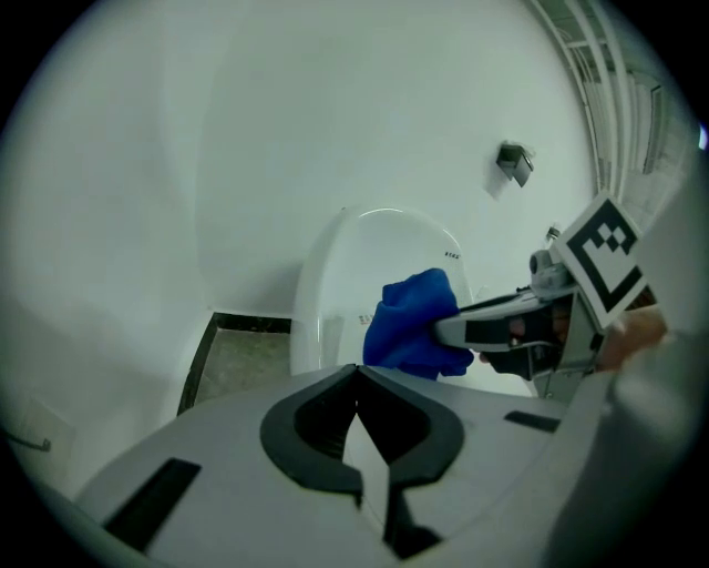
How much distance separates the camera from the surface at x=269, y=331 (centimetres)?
68.5 centimetres

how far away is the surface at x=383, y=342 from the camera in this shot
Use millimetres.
158 millimetres

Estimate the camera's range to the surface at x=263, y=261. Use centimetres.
52.7 centimetres

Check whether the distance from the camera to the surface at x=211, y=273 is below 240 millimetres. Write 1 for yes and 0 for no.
0

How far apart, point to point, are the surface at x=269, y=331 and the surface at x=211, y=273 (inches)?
13.5 inches

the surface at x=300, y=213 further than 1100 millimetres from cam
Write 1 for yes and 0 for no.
0

